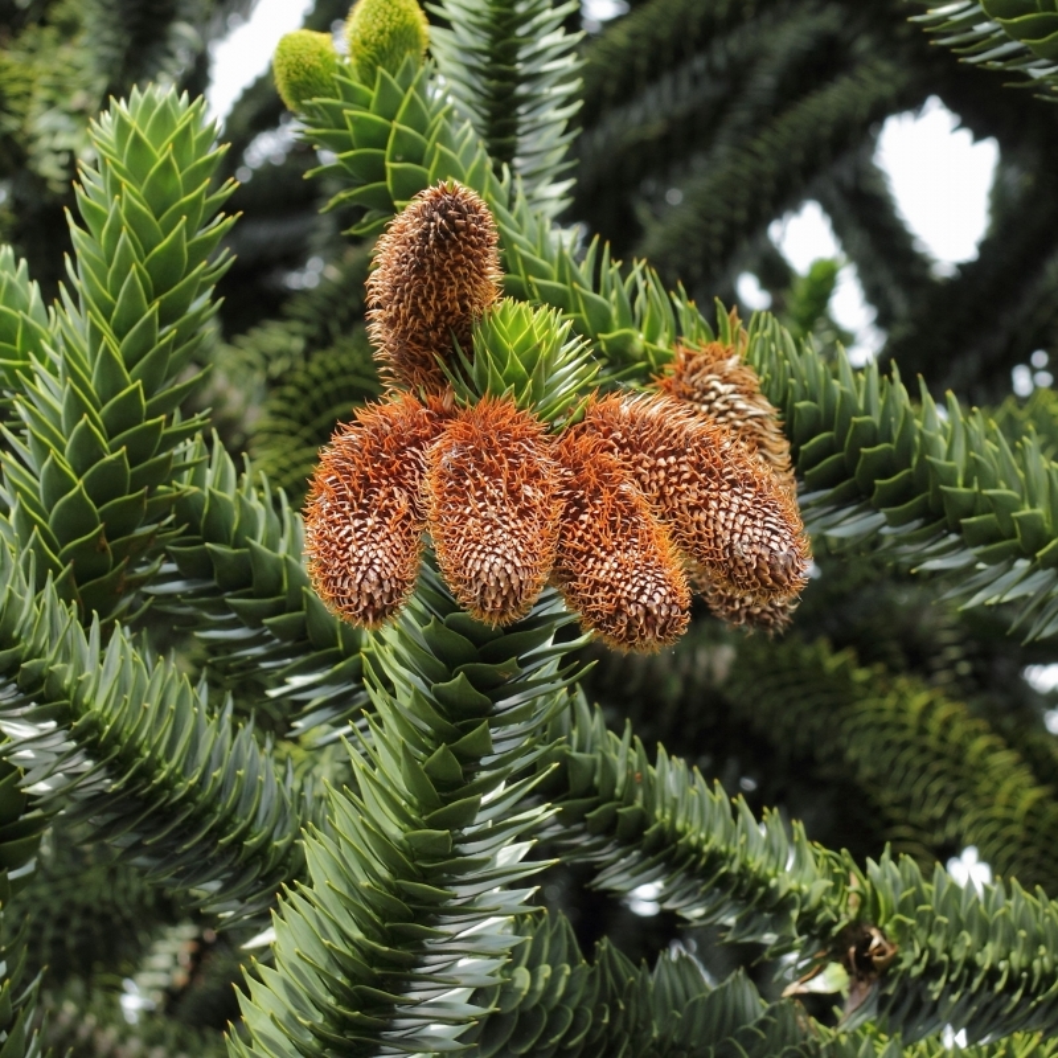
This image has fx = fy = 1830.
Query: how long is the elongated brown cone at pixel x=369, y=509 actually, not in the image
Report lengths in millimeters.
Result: 98 millimeters
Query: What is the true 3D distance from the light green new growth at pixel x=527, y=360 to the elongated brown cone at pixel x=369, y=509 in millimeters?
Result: 117 millimeters
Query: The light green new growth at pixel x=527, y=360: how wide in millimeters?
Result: 64 millimeters
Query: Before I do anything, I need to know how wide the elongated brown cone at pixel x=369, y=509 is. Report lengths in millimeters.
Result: 52 millimeters
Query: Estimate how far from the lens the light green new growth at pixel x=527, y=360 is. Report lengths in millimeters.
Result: 856 millimeters
